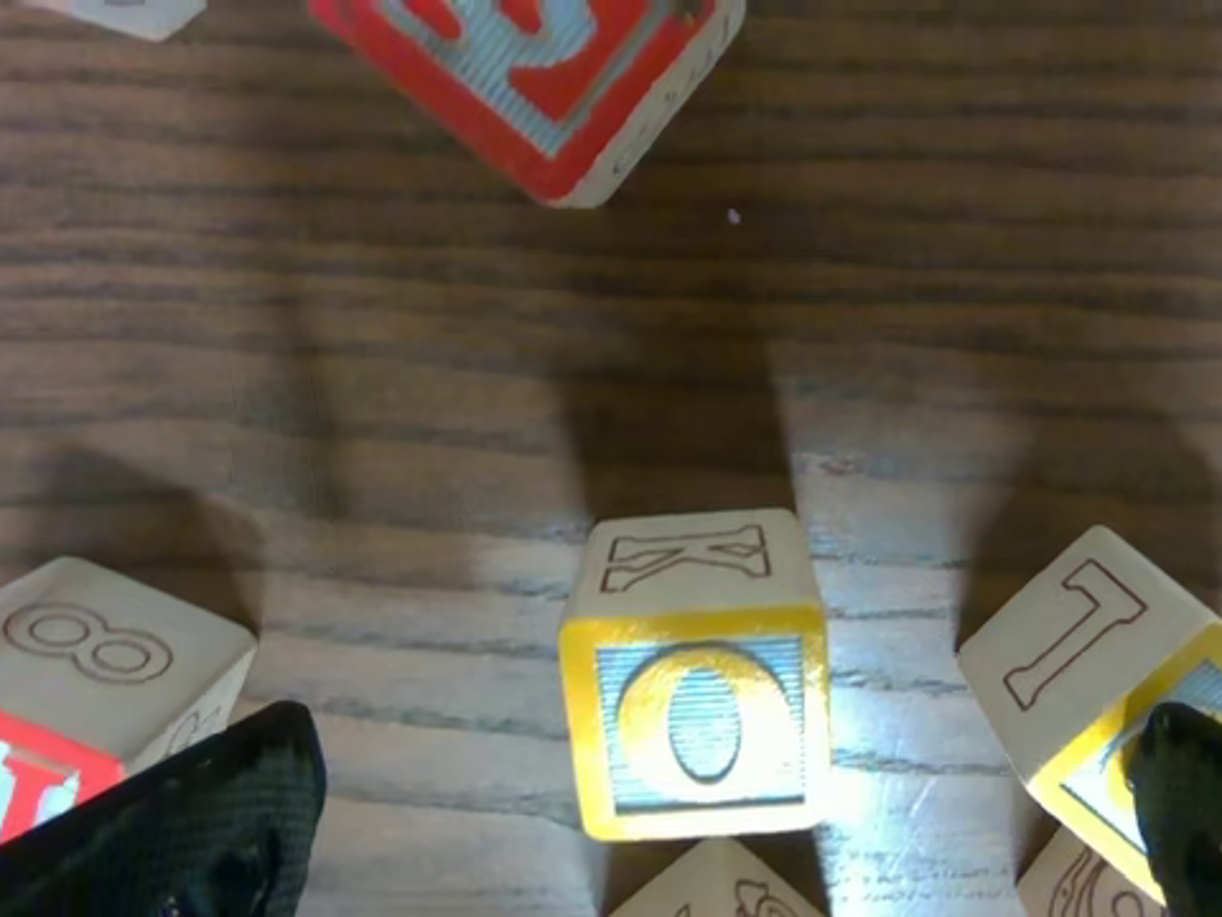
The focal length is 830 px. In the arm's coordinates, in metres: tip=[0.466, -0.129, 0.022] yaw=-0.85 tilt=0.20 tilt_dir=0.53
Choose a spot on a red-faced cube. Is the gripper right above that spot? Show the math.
Red-faced cube: pixel (553, 77)
Going straight down, the gripper lands at: (713, 752)
Offset right in the picture ~ -0.015 m
Offset up in the picture ~ 0.071 m
Picture right, in the arm's axes = (cos(yaw), sin(yaw)) = (cos(-0.85), sin(-0.85)) = (0.660, -0.751)
Picture up, in the arm's axes = (-sin(yaw), cos(yaw)) = (0.751, 0.660)
Move = offset right * picture right + offset up * picture up = -0.015 * (0.660, -0.751) + 0.071 * (0.751, 0.660) = (0.043, 0.058) m
Target = tip + move = (0.466, -0.129) + (0.043, 0.058) = (0.509, -0.071) m
Distance to move = sqrt(0.043**2 + 0.058**2) = 0.072 m
Lined up (within 0.02 m)? 0.072 >= 0.02, so no
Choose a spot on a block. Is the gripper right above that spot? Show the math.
Block: pixel (696, 635)
Going straight down, the gripper lands at: (713, 752)
Offset right in the picture ~ -0.002 m
Offset up in the picture ~ 0.015 m
Picture right, in the arm's axes = (cos(yaw), sin(yaw)) = (cos(-0.85), sin(-0.85)) = (0.660, -0.751)
Picture up, in the arm's axes = (-sin(yaw), cos(yaw)) = (0.751, 0.660)
Move = offset right * picture right + offset up * picture up = -0.002 * (0.660, -0.751) + 0.015 * (0.751, 0.660) = (0.010, 0.011) m
Target = tip + move = (0.466, -0.129) + (0.010, 0.011) = (0.476, -0.118) m
Distance to move = sqrt(0.010**2 + 0.011**2) = 0.015 m
Lined up (within 0.02 m)? 0.015 < 0.02, so yes
